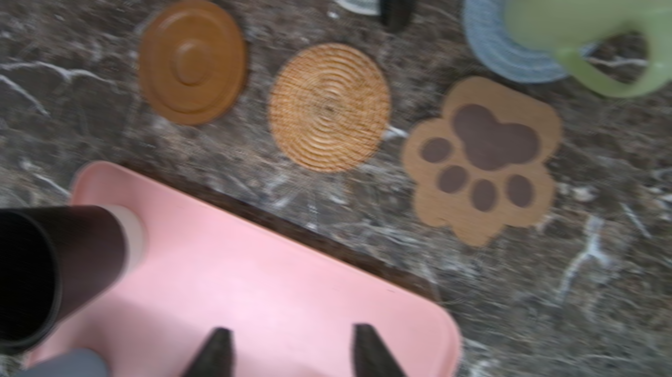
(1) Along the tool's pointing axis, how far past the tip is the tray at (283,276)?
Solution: 14.6 cm
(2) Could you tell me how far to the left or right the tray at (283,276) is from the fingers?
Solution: 0.7 cm left
